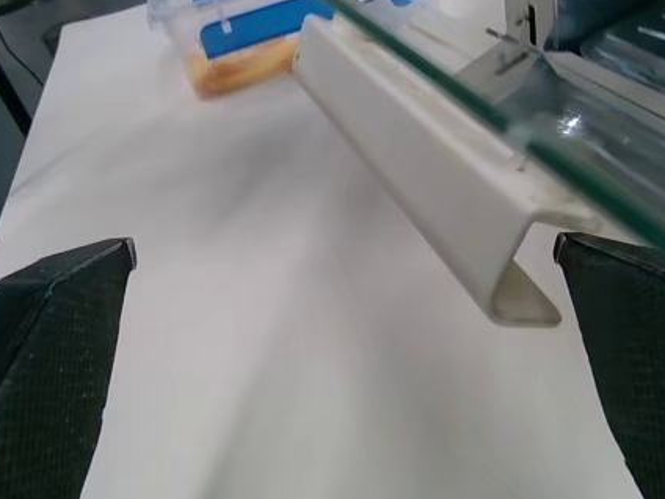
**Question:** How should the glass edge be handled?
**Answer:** Hold it gently and avoid knocking it, since glass can chip or break.

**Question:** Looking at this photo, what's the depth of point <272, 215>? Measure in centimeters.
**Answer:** 29.2 centimetres

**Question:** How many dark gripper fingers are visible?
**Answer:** Two dark gripper fingers are visible.

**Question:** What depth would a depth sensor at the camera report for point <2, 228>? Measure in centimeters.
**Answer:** 33.2 centimetres

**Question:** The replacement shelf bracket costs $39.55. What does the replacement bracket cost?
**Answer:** $39.55

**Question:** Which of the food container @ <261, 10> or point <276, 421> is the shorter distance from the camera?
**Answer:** Point <276, 421>

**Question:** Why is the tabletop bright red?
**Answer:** The tabletop isn't red; it is white.

